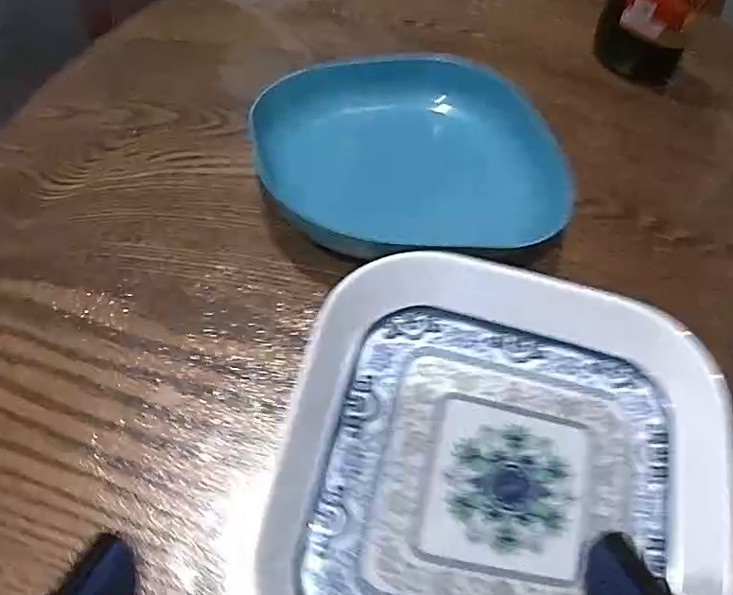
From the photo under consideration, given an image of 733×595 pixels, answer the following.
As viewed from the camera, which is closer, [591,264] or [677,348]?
[677,348]

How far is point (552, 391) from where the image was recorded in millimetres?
200

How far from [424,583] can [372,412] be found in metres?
0.06

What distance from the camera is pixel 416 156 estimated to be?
26.8 centimetres

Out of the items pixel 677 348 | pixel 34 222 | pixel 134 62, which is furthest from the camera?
pixel 134 62

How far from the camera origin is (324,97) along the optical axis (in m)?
0.28

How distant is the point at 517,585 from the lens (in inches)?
6.12

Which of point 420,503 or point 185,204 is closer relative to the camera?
point 420,503

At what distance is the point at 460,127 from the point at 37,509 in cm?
24.8

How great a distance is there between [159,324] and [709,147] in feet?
1.10

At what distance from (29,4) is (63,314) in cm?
107.0

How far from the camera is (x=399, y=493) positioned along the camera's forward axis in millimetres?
171

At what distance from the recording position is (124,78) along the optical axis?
1.017ft

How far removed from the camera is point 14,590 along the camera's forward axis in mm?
141

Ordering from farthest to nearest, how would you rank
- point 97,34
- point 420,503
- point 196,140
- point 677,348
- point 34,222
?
point 97,34
point 196,140
point 34,222
point 677,348
point 420,503

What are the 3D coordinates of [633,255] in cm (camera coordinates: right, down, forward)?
(12.2, -2.2, 24.7)

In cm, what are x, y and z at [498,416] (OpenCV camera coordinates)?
(4.5, 4.0, 19.1)

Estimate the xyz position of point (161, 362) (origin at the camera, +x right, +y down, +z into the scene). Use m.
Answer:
(-0.073, 0.022, 0.195)

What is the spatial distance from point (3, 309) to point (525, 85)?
304 millimetres

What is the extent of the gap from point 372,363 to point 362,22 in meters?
0.27

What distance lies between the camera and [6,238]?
0.23 m

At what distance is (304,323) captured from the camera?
0.21m

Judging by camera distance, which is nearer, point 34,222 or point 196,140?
point 34,222
